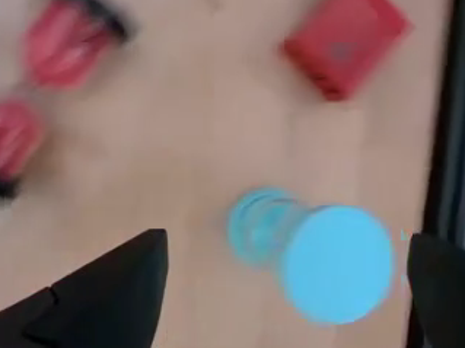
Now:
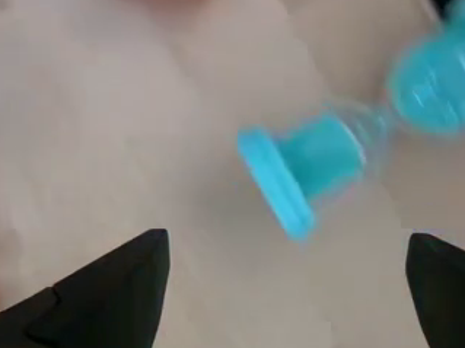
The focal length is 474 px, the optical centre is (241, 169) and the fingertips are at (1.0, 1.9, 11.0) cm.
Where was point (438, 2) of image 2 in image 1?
[430, 191]
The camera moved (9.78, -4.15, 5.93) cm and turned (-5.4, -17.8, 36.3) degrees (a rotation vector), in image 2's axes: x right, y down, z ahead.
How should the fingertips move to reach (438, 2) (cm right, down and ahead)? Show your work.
Match in image 1: (430, 191)
Lens distortion: small
Without the rotation = (430, 191) rotated by (5.4, 17.8, -36.3) degrees = (579, -44)
Parallax in x = 579 - 438 = 141 px
Pixels from centre = 579 - 241 = 338 px
Depth = (focal length × move right - pixels from centre × move ahead) / parallax = (474 × 9.78 - 338 × 5.93) / 141 = (4635.72 - 2004.34) / 141 = 2631.38 / 141 = 18.7 cm
Right of the camera = (x - centre x) × depth / focal length = (438 - 241) × 18.7 / 474 = 7.8 cm
Down from the camera = (y - centre y) × depth / focal length = (2 - 169) × 18.7 / 474 = -6.6 cm
From the fingertips = (right, down, depth) - fingertips = (7.8, -6.6, 18.7) - (1.0, 1.9, 11.0) = (6.8, -8.5, 7.7) cm
Between the fingers? no
